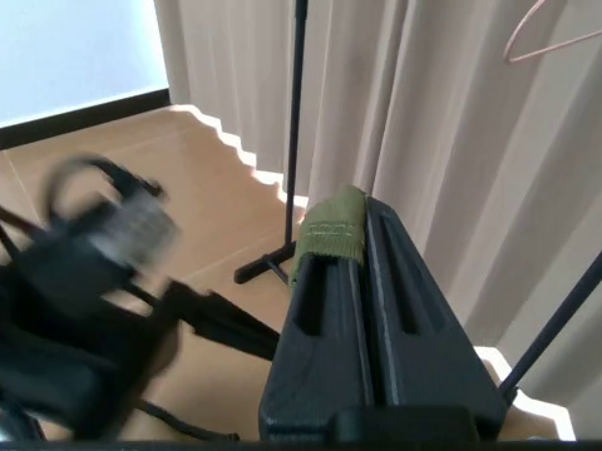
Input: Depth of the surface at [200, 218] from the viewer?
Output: 140.2 cm
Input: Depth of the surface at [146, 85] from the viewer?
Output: 188.9 cm
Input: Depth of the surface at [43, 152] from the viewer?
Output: 167.6 cm
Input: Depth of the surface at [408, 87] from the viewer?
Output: 82.0 cm
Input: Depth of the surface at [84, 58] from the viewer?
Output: 168.0 cm
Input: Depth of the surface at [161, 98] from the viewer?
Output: 192.1 cm
